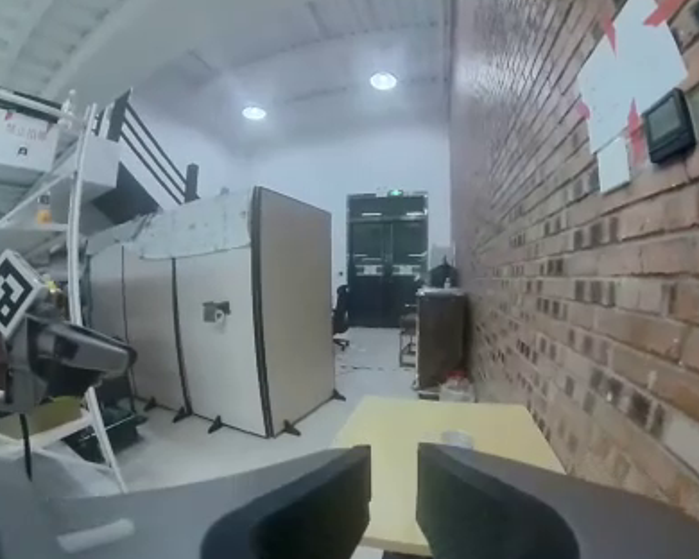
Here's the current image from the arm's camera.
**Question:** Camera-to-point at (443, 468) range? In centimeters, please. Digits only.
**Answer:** 7.7

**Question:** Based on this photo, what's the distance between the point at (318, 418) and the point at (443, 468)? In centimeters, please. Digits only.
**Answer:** 238.2

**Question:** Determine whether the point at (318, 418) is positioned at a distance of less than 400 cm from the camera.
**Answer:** Yes.

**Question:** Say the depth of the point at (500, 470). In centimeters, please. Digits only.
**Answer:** 6.4

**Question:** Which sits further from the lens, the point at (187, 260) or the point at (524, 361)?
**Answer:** point at (187, 260)

